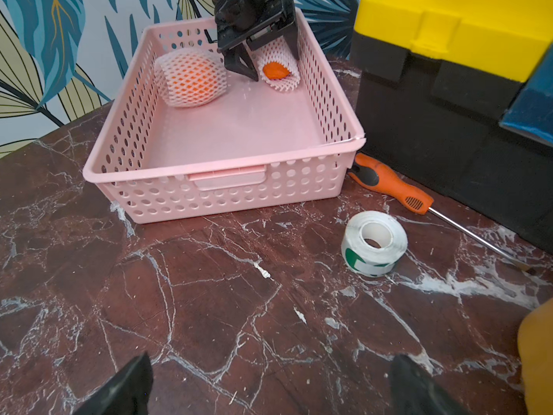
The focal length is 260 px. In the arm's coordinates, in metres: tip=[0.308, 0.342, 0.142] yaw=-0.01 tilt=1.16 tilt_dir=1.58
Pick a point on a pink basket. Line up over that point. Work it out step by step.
Pink basket: at (225, 179)
Spot straight below the gripper: (276, 410)
Gap right in the picture: about -0.044 m
Gap up in the picture: about 0.159 m
Picture right, in the arm's axes = (cos(yaw), sin(yaw)) = (cos(-0.01), sin(-0.01)) = (1.000, -0.010)
Picture up, in the arm's axes = (-sin(yaw), cos(yaw)) = (0.010, 1.000)
Move = gap right * picture right + gap up * picture up = -0.044 * (1.000, -0.010) + 0.159 * (0.010, 1.000) = (-0.042, 0.159) m
Target = tip + move = (0.308, 0.342) + (-0.042, 0.159) = (0.266, 0.501) m
Length of the move = sqrt((-0.042)^2 + 0.159^2) = 0.164 m
Lined up to begin with (within 0.02 m)? 0.164 >= 0.02, so no
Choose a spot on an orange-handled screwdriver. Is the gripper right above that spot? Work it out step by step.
Orange-handled screwdriver: at (392, 187)
Spot straight below the gripper: (276, 410)
Gap right in the picture: about 0.128 m
Gap up in the picture: about 0.182 m
Picture right, in the arm's axes = (cos(yaw), sin(yaw)) = (cos(-0.01), sin(-0.01)) = (1.000, -0.010)
Picture up, in the arm's axes = (-sin(yaw), cos(yaw)) = (0.010, 1.000)
Move = gap right * picture right + gap up * picture up = 0.128 * (1.000, -0.010) + 0.182 * (0.010, 1.000) = (0.130, 0.181) m
Target = tip + move = (0.308, 0.342) + (0.130, 0.181) = (0.438, 0.523) m
Length of the move = sqrt(0.130^2 + 0.181^2) = 0.223 m
Lined up (within 0.02 m)? 0.223 >= 0.02, so no
